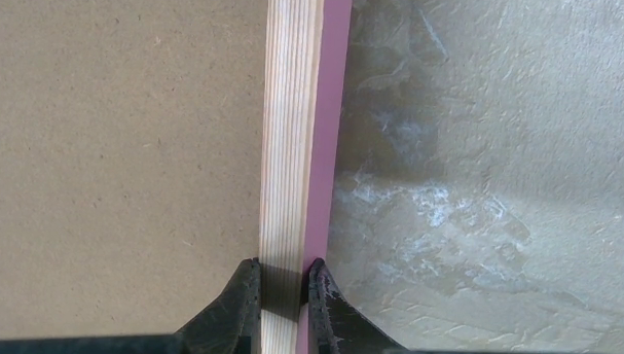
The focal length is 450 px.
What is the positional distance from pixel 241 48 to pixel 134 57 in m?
0.050

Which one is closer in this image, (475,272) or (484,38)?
(484,38)

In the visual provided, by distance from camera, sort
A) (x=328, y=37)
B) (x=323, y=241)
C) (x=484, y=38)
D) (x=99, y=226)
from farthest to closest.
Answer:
1. (x=99, y=226)
2. (x=484, y=38)
3. (x=323, y=241)
4. (x=328, y=37)

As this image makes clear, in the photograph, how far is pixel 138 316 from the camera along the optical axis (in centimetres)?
22.7

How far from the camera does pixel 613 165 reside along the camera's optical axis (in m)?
0.162

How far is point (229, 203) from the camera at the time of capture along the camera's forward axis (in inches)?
7.10

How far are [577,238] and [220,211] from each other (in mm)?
141

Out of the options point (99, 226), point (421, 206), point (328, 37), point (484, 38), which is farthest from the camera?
point (99, 226)

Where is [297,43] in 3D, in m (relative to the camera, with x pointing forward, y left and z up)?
(0.117, 0.004, 0.034)

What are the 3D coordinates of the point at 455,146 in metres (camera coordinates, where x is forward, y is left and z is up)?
(0.175, -0.055, 0.012)

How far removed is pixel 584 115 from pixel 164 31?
0.155 meters

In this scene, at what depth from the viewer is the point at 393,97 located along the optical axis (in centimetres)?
17.6

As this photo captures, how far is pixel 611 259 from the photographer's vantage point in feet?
0.569

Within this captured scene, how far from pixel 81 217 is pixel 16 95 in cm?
6.6

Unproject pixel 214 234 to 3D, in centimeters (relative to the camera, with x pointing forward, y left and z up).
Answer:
(18.8, 4.2, -2.4)

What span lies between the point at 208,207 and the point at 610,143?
0.152m

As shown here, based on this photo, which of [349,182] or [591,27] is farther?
[349,182]

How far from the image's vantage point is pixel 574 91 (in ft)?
0.518

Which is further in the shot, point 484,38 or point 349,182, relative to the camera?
point 349,182

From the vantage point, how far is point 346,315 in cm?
9.5

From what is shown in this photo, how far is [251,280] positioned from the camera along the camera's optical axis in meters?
0.119

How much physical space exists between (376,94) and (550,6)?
0.209 ft

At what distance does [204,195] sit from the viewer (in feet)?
0.602
